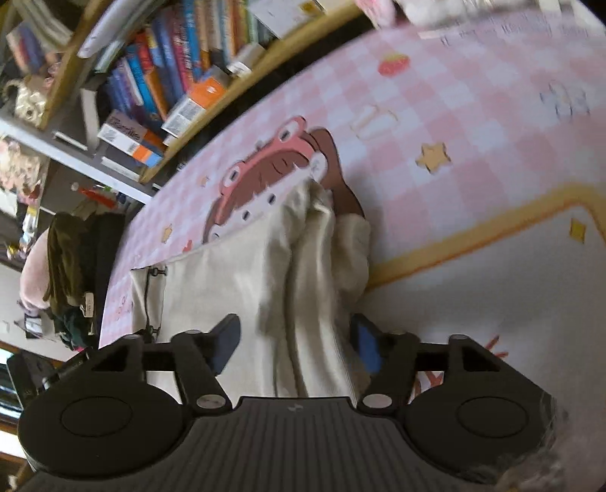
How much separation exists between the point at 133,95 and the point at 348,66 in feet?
1.33

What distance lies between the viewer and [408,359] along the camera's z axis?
2.88 inches

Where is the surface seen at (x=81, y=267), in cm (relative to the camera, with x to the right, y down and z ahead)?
(-53.0, 3.6, 56.6)

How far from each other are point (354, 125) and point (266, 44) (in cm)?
27.1

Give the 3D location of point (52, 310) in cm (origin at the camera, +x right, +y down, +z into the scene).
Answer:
(-65.0, 15.5, 54.9)

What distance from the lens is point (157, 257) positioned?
1.371ft

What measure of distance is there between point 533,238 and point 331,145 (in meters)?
0.18

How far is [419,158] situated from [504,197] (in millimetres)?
69

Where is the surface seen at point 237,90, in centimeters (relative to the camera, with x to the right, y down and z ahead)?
(-8.5, -25.2, 38.2)

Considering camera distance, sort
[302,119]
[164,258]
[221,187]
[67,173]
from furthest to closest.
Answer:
1. [67,173]
2. [164,258]
3. [221,187]
4. [302,119]

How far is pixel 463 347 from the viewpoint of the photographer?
75mm

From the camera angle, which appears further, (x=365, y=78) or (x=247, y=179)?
(x=247, y=179)

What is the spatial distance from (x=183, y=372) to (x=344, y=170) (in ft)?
0.64

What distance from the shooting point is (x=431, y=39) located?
0.20 meters

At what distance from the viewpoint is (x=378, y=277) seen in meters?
0.17

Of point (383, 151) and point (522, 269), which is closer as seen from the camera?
point (522, 269)

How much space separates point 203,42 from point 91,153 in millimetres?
336

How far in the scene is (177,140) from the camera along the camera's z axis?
0.47m

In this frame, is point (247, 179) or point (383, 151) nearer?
point (383, 151)

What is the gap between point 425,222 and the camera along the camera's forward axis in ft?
0.53

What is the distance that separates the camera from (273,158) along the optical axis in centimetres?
29.4

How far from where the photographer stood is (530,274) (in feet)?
0.35

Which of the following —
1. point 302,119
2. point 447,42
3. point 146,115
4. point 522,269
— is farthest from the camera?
point 146,115
